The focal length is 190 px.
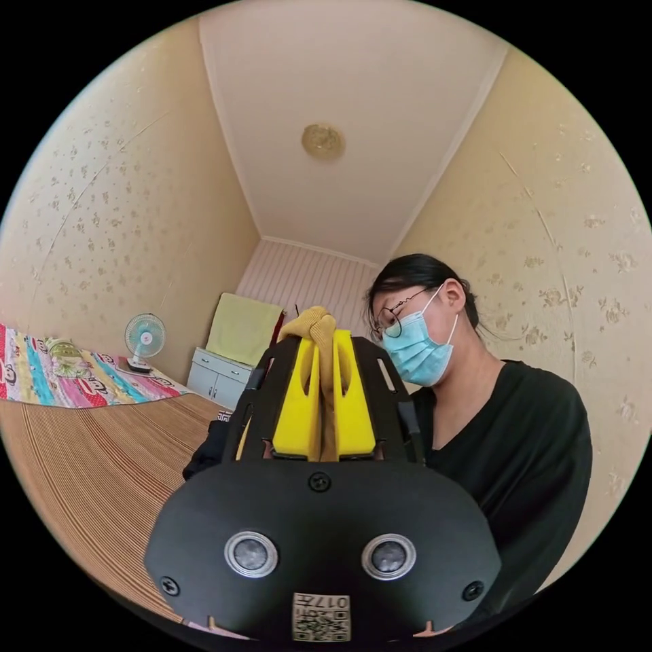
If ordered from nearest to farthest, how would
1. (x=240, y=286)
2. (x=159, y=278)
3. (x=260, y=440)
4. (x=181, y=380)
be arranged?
(x=260, y=440) → (x=159, y=278) → (x=181, y=380) → (x=240, y=286)

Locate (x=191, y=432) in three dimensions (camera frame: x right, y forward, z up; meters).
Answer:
(-0.750, 0.801, -0.541)

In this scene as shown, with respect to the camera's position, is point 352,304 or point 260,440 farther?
point 352,304

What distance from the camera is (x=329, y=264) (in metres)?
3.275

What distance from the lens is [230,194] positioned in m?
2.095

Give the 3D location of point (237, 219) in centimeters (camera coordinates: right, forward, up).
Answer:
(-142.3, 248.0, 176.6)

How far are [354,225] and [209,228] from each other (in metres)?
2.066

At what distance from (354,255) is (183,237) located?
2.702m

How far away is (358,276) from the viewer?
3.266 m

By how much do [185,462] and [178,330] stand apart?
6.448ft

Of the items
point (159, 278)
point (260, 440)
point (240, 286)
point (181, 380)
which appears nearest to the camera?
point (260, 440)

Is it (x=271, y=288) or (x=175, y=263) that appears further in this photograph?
(x=271, y=288)

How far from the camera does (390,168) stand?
164.6 cm

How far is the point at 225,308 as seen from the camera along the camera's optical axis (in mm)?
2650

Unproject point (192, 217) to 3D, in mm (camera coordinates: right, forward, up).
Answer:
(-1599, 1664, 1356)

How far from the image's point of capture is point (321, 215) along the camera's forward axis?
101.86 inches

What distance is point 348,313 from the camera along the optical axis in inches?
123.72

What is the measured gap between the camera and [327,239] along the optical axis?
10.043ft

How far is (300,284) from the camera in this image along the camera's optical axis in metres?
3.183

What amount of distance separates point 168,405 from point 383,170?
298.9cm

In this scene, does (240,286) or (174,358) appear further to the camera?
(240,286)

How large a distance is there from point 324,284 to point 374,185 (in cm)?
175.0

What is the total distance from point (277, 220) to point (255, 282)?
3.718 ft
